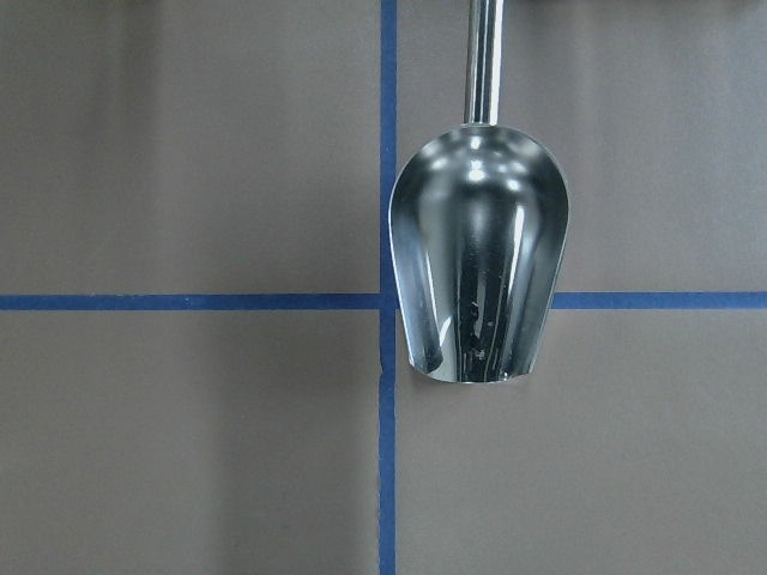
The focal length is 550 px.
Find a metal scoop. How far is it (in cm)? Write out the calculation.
Pixel: (477, 210)
Edge pixels: (393, 191), (566, 191)
Span in pixels = 566 - 393 = 173 px
Physical span ~ 9.1 cm
Depth = focal length * physical span / span in pixels = 550 * 9.1 / 173 = 28.9 cm
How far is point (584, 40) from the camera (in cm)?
33.9
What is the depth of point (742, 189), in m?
0.329
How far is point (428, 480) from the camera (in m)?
0.335
